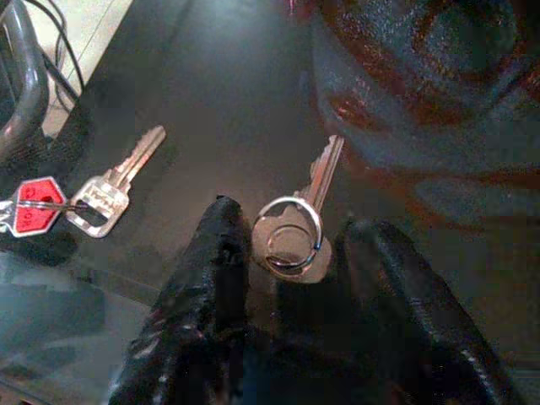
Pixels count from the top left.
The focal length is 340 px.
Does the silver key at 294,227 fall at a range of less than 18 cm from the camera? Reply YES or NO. YES.
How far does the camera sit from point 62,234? 12.7 cm.
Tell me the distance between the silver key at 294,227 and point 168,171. 5.7 cm.
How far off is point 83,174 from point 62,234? 2.5 cm.
